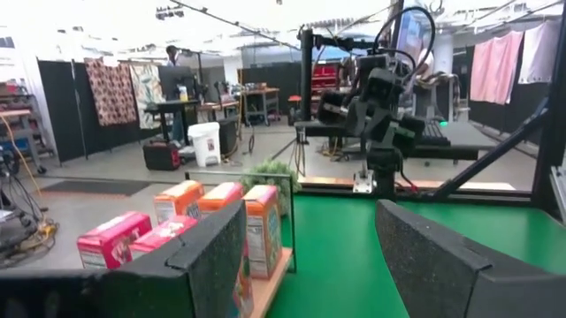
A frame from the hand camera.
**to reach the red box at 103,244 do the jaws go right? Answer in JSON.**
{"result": false}

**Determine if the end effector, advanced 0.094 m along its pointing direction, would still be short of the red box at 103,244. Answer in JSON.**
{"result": true}

